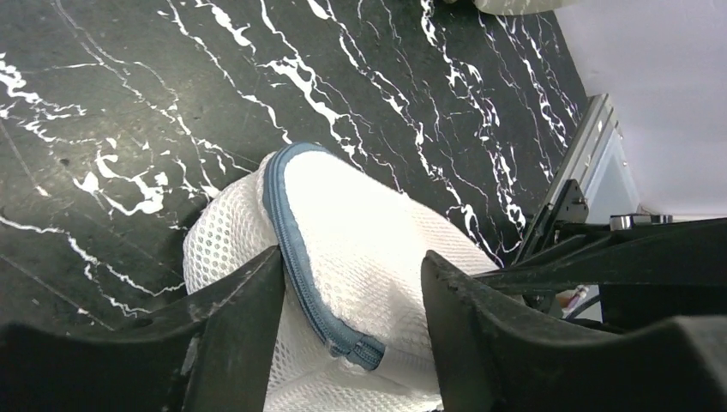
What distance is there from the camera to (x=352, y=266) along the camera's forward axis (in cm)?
15.1

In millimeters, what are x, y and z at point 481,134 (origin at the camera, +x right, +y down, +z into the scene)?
(133, -81, 397)

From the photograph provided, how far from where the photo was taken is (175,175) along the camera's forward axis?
0.216m

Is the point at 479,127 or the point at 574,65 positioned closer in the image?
the point at 479,127

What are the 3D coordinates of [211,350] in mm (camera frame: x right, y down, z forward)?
(-29, 28, 74)

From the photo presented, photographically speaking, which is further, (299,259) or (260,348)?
(299,259)

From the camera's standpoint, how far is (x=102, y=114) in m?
0.195

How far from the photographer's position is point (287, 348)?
0.147 m

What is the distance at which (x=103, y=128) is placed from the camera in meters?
0.195

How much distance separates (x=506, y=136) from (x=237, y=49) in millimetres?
313

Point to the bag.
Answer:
[360,223]

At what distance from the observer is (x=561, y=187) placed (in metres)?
0.504

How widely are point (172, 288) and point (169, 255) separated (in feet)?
0.064

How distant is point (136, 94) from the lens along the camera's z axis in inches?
8.04

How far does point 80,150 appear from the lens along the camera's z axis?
0.189 m

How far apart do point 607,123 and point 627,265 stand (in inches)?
22.45

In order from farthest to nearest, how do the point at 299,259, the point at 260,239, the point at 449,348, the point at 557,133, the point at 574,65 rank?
1. the point at 574,65
2. the point at 557,133
3. the point at 260,239
4. the point at 299,259
5. the point at 449,348

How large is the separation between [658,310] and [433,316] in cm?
12.4
